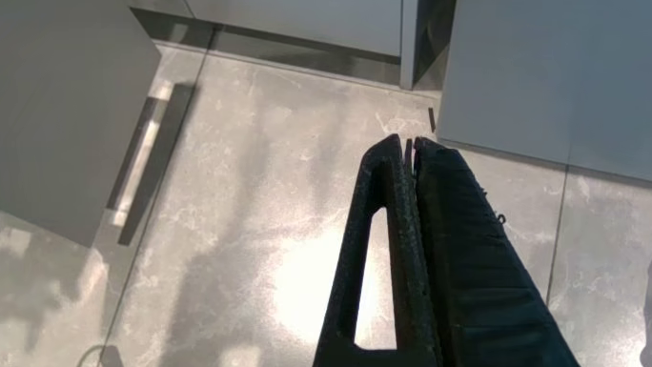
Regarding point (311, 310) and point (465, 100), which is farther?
point (311, 310)

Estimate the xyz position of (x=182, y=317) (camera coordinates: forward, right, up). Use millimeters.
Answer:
(864, -200, -188)

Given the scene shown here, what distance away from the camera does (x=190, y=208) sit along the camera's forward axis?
2.964 ft

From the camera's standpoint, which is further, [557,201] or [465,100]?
[557,201]

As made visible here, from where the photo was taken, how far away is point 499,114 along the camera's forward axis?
749 mm

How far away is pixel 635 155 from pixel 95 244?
75.5cm

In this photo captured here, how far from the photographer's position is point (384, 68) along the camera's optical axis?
92.3 cm

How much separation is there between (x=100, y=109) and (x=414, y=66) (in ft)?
1.379

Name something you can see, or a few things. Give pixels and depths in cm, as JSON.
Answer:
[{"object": "grey tiled floor", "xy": [244, 216], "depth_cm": 89.2}]

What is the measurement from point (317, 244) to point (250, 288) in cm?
11.3

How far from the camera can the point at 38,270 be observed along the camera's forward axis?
905 mm

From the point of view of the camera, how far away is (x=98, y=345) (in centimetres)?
86.8

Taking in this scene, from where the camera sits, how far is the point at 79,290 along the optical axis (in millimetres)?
891

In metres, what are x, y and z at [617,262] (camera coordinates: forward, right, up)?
(0.811, 0.401, -0.109)

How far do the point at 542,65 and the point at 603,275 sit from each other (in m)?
0.352

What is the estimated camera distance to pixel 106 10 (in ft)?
2.449

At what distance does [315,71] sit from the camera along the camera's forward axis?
941mm
